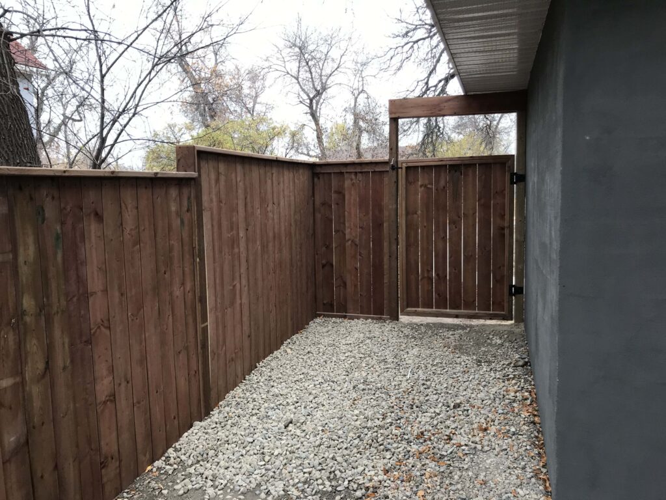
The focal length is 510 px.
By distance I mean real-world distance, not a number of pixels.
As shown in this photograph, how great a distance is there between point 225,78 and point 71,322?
30.1ft

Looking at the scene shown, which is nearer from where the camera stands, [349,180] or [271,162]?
[271,162]

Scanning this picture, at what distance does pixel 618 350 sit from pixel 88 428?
2.12 metres

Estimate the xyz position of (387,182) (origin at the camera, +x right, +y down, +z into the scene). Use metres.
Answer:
(0.56, -0.69, 5.18)

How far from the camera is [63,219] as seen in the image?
6.59ft

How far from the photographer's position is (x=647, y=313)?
1.82 meters

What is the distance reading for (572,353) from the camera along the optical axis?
1.91m

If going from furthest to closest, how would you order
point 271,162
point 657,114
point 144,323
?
1. point 271,162
2. point 144,323
3. point 657,114

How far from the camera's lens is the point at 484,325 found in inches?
197

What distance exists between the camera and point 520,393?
3.30 m

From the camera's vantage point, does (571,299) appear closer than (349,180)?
Yes

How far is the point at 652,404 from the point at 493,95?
3488mm

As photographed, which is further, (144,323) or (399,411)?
(399,411)

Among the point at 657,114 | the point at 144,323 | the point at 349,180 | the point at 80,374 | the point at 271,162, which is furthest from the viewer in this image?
the point at 349,180

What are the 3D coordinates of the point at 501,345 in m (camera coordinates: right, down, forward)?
(1.44, 0.81, 4.32)

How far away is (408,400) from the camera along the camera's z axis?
3.27 metres

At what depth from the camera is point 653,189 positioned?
1780mm

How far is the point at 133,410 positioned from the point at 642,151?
7.91 ft

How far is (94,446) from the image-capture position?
216cm

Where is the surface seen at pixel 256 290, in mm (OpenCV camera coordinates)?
(-595, 312, 3953)

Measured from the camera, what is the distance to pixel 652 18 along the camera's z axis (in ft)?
5.73

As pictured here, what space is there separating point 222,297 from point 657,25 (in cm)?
270

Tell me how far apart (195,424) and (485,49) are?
2946 millimetres
